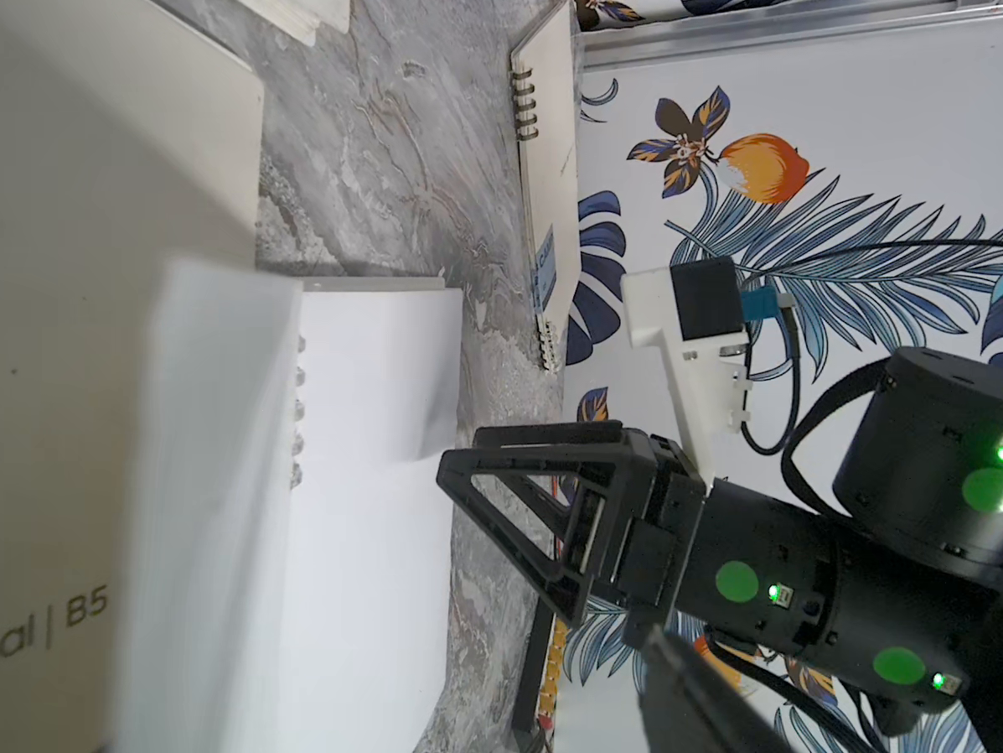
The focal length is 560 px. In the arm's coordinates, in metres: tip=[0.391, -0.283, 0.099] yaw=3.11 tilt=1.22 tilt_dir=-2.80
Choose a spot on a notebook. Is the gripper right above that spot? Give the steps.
Notebook: pixel (540, 61)
Where the gripper would land: (101, 574)
Gap right in the picture ~ 0.355 m
Gap up in the picture ~ 0.210 m
Picture right, in the arm's axes = (cos(yaw), sin(yaw)) = (cos(3.11), sin(3.11)) = (-1.000, 0.032)
Picture up, in the arm's axes = (-sin(yaw), cos(yaw)) = (-0.032, -1.000)
Move = gap right * picture right + gap up * picture up = 0.355 * (-1.000, 0.032) + 0.210 * (-0.032, -1.000) = (-0.362, -0.199) m
New position = tip + move = (0.391, -0.283) + (-0.362, -0.199) = (0.029, -0.482) m
Length of the move = sqrt((-0.362)**2 + (-0.199)**2) = 0.413 m
Lined up (within 0.02 m)? 0.413 >= 0.02, so no
